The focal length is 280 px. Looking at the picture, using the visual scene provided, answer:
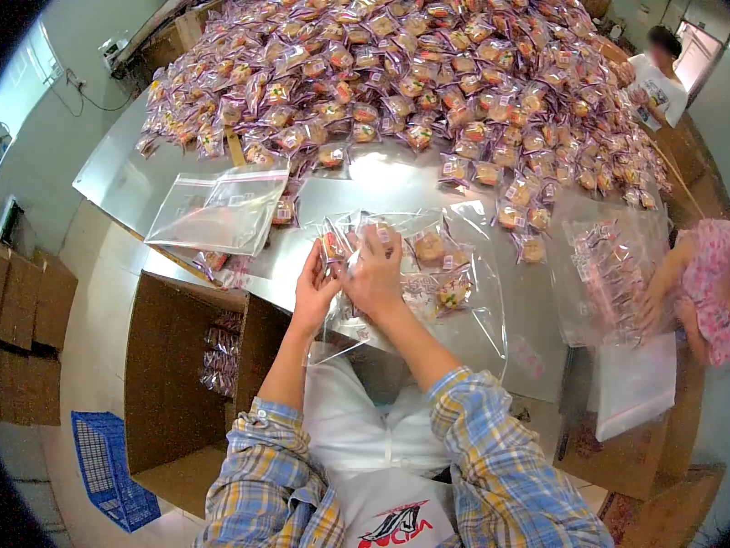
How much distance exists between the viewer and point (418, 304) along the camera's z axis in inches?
20.10

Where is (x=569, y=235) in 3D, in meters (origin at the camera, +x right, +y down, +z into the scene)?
(0.504, -0.095, 0.556)

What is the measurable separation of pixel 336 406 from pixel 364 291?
24.6 cm

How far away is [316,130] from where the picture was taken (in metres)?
0.599

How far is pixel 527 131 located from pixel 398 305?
552 millimetres

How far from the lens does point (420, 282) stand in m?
0.520

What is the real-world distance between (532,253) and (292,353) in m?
0.500

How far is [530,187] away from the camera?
0.550 meters

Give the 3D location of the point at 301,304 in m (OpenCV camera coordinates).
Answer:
(-0.100, 0.048, 0.436)

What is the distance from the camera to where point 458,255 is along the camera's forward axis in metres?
0.501

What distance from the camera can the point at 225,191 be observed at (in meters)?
0.588

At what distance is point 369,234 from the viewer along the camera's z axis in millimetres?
471

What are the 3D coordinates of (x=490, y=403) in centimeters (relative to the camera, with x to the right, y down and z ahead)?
(15.0, 15.9, 29.1)

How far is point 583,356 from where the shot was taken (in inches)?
17.74

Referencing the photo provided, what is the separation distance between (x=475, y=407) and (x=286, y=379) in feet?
0.866

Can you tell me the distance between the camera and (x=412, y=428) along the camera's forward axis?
19.67 inches
